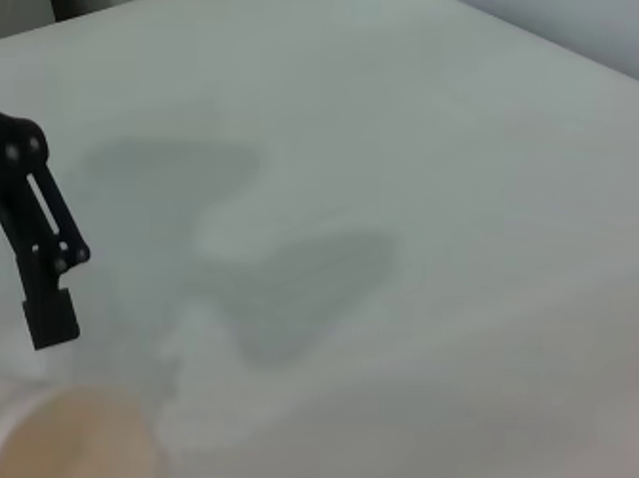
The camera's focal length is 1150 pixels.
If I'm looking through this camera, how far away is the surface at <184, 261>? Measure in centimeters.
53.8
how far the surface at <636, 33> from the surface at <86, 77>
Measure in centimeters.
33.6
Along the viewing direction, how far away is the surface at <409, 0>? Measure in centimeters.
78.8
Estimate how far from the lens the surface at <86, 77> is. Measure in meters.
0.731
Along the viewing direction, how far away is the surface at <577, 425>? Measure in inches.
16.7
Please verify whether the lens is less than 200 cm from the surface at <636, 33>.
yes
